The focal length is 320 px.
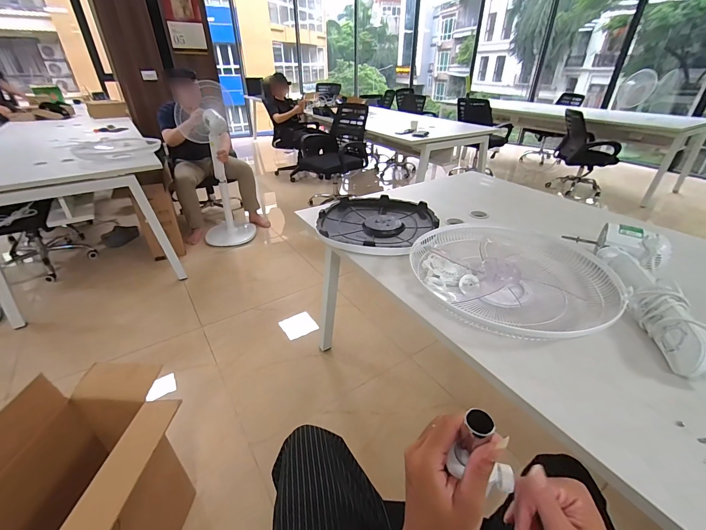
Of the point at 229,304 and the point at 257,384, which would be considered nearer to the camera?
the point at 257,384

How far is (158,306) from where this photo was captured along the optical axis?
86.27 inches

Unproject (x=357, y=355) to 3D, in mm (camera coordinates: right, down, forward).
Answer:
(23, 472, 1680)

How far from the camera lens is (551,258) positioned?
89.7 cm

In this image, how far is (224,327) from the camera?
1869mm

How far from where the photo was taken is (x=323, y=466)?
601 millimetres

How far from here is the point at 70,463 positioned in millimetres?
848

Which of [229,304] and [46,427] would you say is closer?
[46,427]

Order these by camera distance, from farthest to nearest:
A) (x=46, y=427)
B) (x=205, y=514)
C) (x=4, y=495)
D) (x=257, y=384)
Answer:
(x=257, y=384) → (x=205, y=514) → (x=46, y=427) → (x=4, y=495)

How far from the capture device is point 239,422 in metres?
1.358

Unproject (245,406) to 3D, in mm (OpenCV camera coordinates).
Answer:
(-477, 631, 1426)

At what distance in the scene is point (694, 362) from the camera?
0.549 meters

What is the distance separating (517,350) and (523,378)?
7.3 centimetres

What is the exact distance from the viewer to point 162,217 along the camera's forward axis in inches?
96.41

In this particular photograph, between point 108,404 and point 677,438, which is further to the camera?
point 108,404

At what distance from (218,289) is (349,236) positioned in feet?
5.284

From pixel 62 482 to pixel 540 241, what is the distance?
56.98 inches

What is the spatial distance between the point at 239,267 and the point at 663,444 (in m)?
2.494

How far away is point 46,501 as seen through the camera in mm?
784

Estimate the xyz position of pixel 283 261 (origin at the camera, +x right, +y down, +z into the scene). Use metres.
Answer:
(-0.561, -0.024, 2.600)

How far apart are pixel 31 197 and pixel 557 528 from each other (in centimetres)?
258.7

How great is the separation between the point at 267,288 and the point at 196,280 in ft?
1.703

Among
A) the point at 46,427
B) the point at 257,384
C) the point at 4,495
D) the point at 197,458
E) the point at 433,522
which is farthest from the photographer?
the point at 257,384
